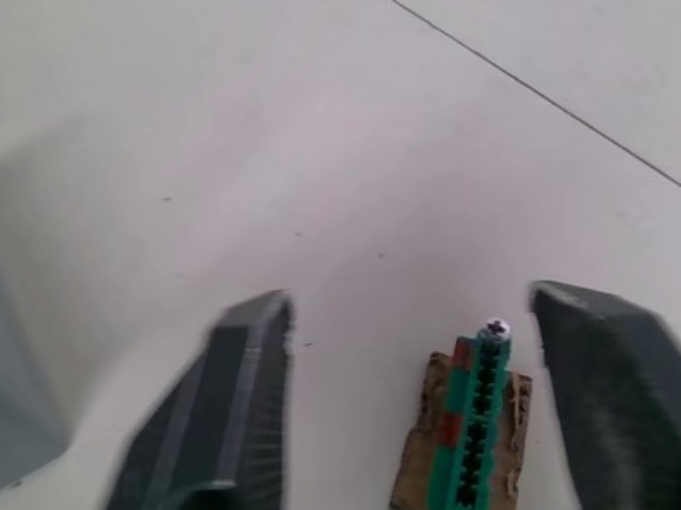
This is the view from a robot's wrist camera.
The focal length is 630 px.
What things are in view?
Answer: Two dark gripper fingers, a green strip with red patches on a piece of brown cardboard, a grey object at the left edge, and a pale surface with a thin line.
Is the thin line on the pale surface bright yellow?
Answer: No, it's dark.
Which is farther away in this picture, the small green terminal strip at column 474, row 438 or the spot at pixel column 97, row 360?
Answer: the spot at pixel column 97, row 360
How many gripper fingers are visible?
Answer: There are two gripper fingers visible.
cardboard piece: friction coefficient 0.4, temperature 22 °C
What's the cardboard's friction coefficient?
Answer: The cardboard's friction coefficient is 0.4.
